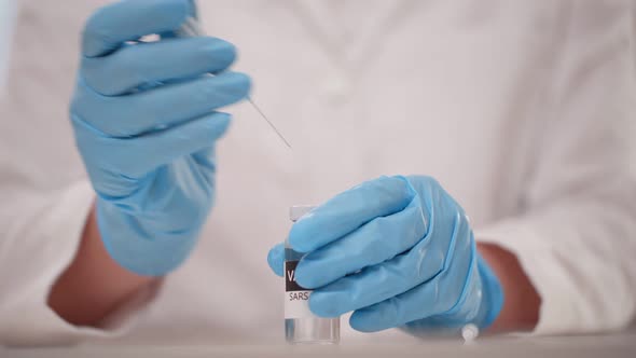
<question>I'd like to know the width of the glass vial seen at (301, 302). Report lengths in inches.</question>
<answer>about 1.0 inches</answer>
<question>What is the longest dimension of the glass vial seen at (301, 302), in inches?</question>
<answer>about 2.4 inches</answer>
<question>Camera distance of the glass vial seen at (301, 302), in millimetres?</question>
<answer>about 392 millimetres</answer>
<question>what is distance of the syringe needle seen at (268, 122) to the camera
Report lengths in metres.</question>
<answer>about 0.436 metres</answer>
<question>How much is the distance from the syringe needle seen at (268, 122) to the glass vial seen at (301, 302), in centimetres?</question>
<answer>about 9.4 centimetres</answer>
